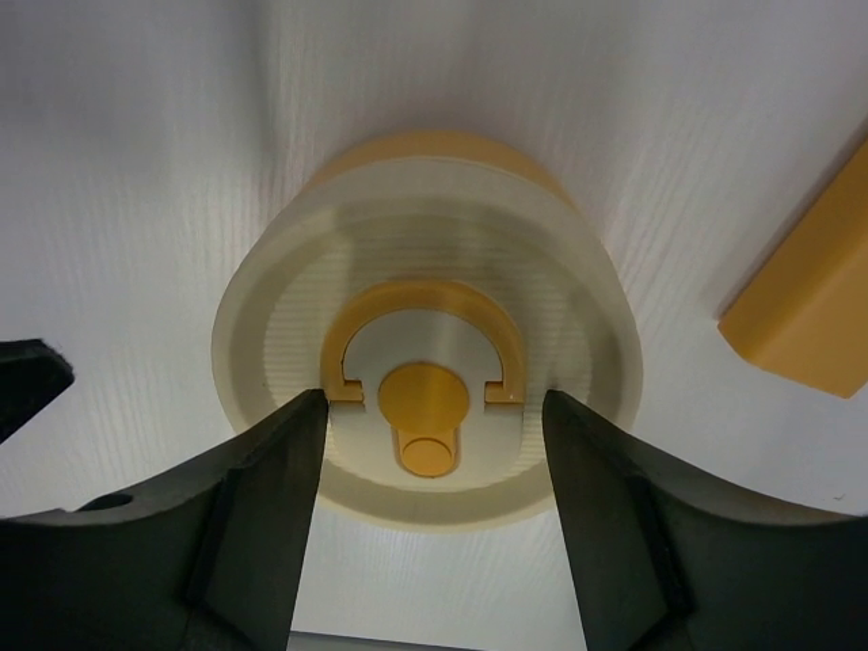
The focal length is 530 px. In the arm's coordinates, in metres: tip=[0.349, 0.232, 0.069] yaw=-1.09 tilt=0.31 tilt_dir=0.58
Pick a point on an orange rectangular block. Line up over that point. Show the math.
Orange rectangular block: pixel (796, 324)
Spot straight below the gripper: (433, 400)
Error right in the picture ~ 0.120 m
Error up in the picture ~ 0.004 m
Picture right, in the arm's axes = (cos(yaw), sin(yaw)) = (cos(-1.09), sin(-1.09)) = (0.462, -0.887)
Picture up, in the arm's axes = (-sin(yaw), cos(yaw)) = (0.887, 0.462)
Move = error right * picture right + error up * picture up = 0.120 * (0.462, -0.887) + 0.004 * (0.887, 0.462) = (0.059, -0.105) m
Goal = tip + move = (0.349, 0.232) + (0.059, -0.105) = (0.408, 0.127) m
Distance to move = sqrt(0.059**2 + (-0.105)**2) = 0.120 m
Lined up already (within 0.02 m)? 0.120 >= 0.02, so no
